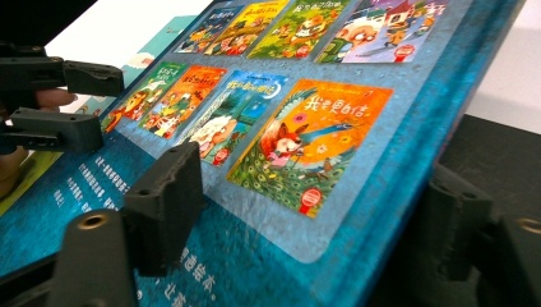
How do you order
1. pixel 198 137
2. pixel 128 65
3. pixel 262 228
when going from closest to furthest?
1. pixel 262 228
2. pixel 198 137
3. pixel 128 65

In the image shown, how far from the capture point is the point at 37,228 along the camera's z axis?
0.524 feet

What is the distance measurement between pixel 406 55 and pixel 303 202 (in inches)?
2.42

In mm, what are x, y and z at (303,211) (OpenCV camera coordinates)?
(10, 16, 79)

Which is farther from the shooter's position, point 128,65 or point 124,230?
point 128,65

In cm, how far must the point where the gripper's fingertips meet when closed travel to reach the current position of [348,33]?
6.5

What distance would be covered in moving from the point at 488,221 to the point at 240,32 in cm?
16.5

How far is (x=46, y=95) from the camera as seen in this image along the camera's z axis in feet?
0.660

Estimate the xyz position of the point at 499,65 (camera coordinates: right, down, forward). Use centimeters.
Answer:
(13.9, -5.3, 16.6)

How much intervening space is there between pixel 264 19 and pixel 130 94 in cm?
11.2

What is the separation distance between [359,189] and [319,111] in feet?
0.112

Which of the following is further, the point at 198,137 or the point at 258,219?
the point at 198,137

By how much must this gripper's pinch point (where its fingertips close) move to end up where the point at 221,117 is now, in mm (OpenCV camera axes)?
(-32, -26, 18)

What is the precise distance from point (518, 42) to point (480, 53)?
13.1 cm

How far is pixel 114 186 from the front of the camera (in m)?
0.141

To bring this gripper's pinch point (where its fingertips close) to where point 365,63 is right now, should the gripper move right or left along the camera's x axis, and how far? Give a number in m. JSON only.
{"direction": "right", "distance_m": 0.026}

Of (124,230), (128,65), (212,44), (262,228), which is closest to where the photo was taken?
(124,230)

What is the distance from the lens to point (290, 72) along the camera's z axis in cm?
12.4

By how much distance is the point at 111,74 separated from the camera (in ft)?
0.666

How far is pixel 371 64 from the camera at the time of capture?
99 millimetres

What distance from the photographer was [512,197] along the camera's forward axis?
9.7cm

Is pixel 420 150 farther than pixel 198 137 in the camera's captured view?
No

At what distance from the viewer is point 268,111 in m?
0.112

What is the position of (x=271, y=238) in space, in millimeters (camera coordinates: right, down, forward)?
(1, 24, 79)

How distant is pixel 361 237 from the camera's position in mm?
69

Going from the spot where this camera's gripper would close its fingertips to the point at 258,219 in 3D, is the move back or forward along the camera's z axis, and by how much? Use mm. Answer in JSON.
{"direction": "back", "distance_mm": 28}
